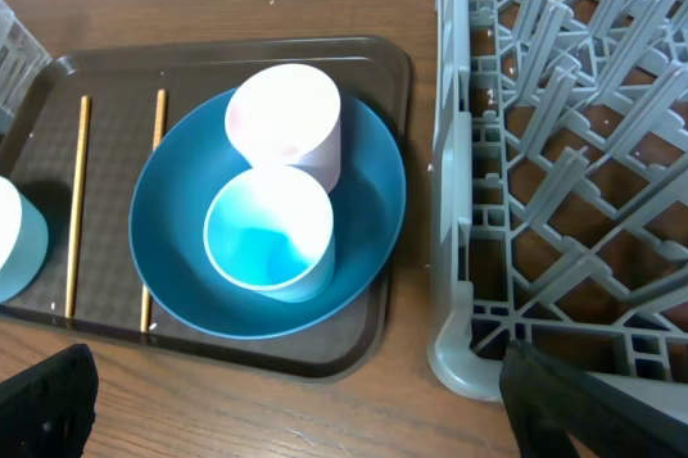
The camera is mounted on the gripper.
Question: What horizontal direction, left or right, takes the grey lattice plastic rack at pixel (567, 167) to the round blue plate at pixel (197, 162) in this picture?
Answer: Left

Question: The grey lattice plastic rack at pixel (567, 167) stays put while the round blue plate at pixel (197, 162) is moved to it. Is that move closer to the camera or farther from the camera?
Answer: Closer

